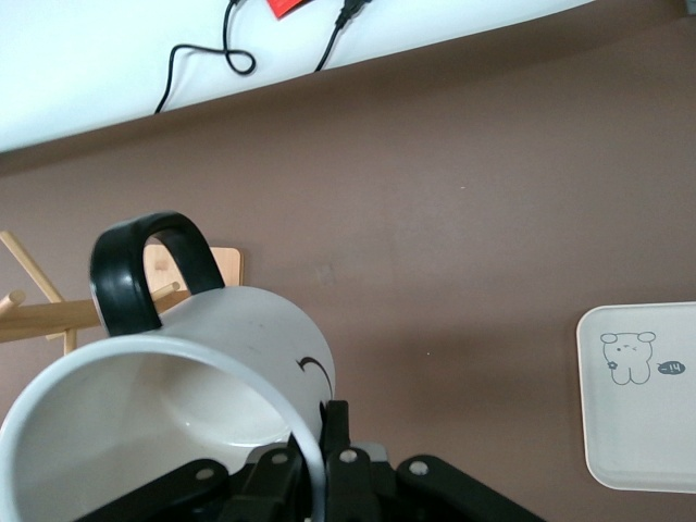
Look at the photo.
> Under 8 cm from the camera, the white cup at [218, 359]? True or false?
false
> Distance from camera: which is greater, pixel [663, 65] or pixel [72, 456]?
pixel [663, 65]
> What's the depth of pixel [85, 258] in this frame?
about 67.6 cm
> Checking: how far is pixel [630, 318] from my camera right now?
about 49.9 cm
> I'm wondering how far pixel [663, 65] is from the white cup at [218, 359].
about 61.4 cm
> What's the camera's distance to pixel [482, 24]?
about 54.5 cm
